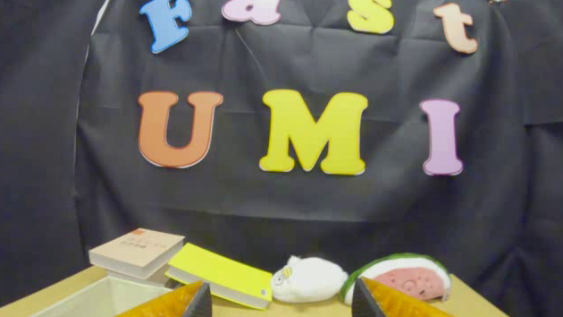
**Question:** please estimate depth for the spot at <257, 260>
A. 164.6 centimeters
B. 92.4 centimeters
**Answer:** B

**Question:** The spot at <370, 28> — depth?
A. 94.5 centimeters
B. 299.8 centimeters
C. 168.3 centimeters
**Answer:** A

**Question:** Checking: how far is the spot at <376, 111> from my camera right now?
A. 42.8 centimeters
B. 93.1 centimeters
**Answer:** B

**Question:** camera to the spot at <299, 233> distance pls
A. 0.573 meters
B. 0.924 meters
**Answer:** B

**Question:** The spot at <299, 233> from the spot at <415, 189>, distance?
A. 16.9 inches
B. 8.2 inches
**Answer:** A

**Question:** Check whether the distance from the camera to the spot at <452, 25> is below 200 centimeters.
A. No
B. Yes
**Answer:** B

